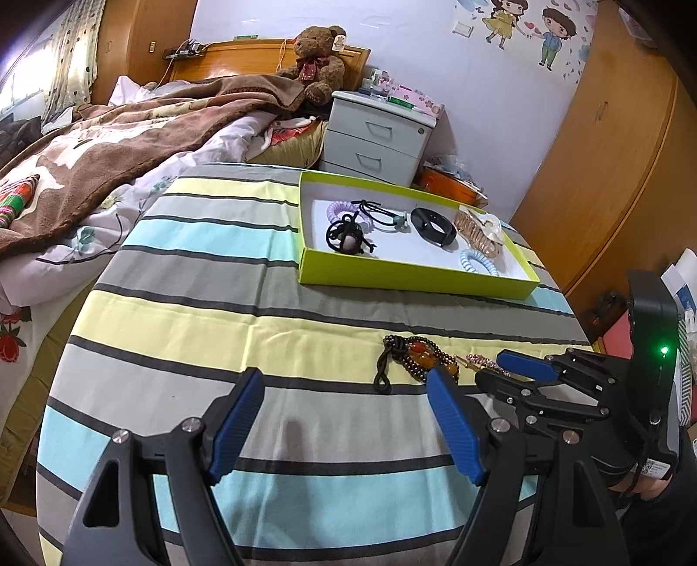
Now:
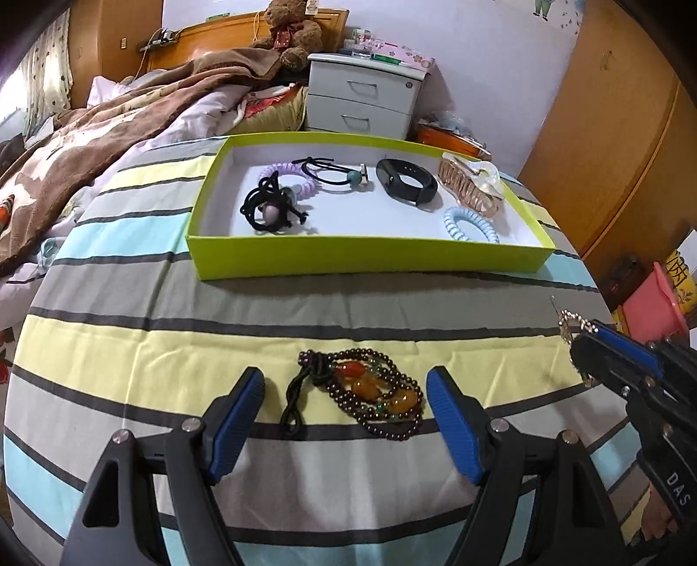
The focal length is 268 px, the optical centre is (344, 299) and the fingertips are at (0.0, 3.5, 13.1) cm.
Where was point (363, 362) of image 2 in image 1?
[424, 344]
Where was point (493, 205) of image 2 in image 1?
[495, 249]
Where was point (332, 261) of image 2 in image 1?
[394, 280]
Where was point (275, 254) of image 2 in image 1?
[364, 271]
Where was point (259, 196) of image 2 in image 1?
[341, 227]
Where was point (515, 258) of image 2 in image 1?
[510, 288]
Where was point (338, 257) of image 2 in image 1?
[398, 277]
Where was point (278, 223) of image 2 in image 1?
[354, 249]
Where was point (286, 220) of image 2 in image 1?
[359, 247]
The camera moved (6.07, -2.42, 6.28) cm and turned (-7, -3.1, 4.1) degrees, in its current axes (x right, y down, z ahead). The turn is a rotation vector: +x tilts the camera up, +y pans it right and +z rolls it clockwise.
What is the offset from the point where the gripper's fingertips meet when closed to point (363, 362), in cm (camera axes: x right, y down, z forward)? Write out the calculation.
In image 1: (424, 344)
Lens distortion: small
Corrected for the turn = (424, 344) rotated by (7, 3.1, -4.1) degrees = (441, 305)
Shift in x = 441 - 363 = 78 px
Pixels from centre = 441 - 344 = 97 px
Depth = (focal length * move right - pixels from centre * move ahead) / shift = (268 * 6.07 - 97 * 6.28) / 78 = (1626.76 - 609.16) / 78 = 1017.6 / 78 = 13.0 cm
Right of the camera = (x - centre x) * depth / focal length = (363 - 344) * 13.0 / 268 = 0.9 cm
Down from the camera = (y - centre y) * depth / focal length = (362 - 299) * 13.0 / 268 = 3.1 cm
From the fingertips = (right, down, depth) - fingertips = (0.9, 3.1, 13.0) - (0.0, 3.5, 13.1) = (0.9, -0.4, -0.1) cm
Is that point where the fingertips would close? yes
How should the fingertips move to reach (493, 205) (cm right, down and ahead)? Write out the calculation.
In image 1: (495, 249)
Lens distortion: too large to triangulate
Depth ~ 21.0 cm
Right of the camera ~ 13.8 cm
Down from the camera ~ -8.7 cm
From the fingertips = (right, down, depth) - fingertips = (13.8, -8.7, 21.0) - (0.0, 3.5, 13.1) = (13.8, -12.2, 7.9) cm
Is that point where the fingertips would close? no
